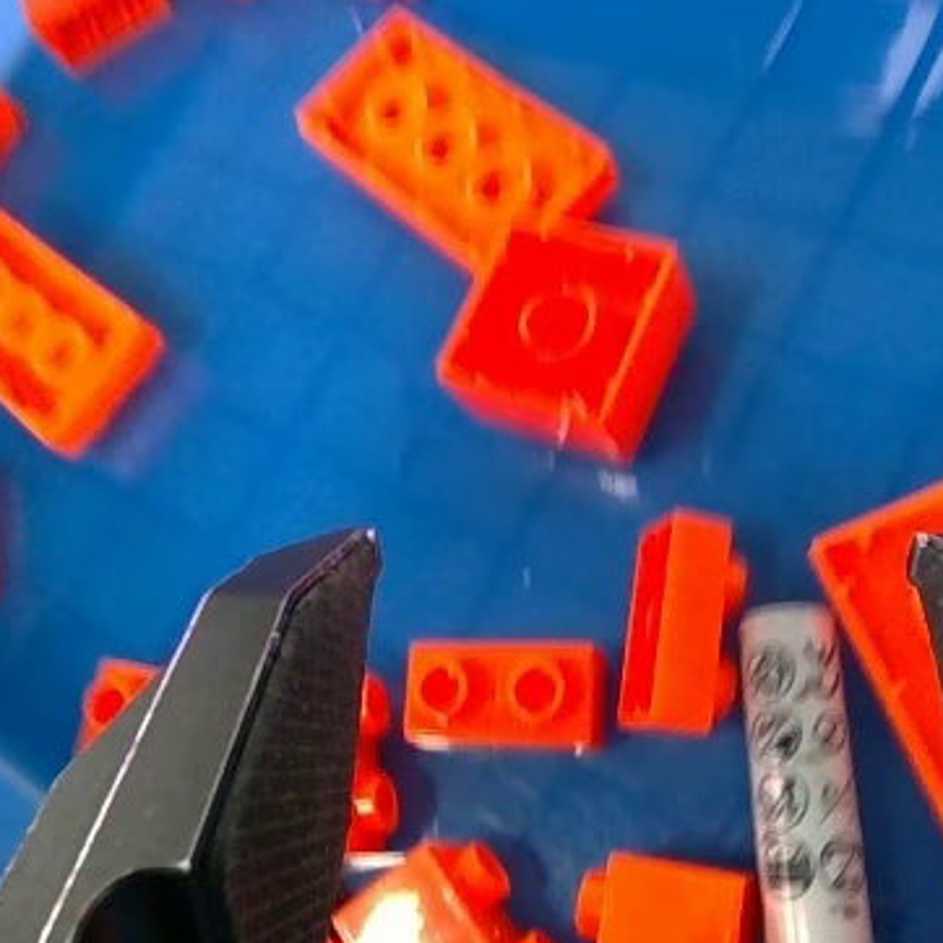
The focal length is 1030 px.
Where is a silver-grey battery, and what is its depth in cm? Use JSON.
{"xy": [808, 842], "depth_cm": 13.6}
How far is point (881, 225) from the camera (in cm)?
17.4
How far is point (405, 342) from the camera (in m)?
0.196
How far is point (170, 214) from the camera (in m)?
0.225
